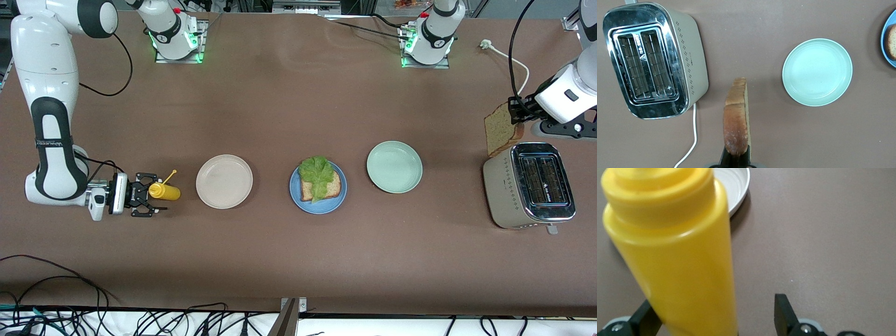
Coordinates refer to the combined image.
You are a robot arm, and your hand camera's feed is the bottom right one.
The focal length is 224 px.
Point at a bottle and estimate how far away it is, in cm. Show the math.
Pixel: (673, 253)
Edge pixels: (618, 251), (723, 187)
Apparent span = √((723 − 618)² + (251 − 187)²) = 123 px
Real span ≈ 4.5 cm
Distance from the camera = focal length × real span / apparent span = 224 × 4.5 / 123 = 8.2 cm
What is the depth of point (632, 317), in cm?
11.9
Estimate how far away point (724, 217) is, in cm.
8.4
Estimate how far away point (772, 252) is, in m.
0.23
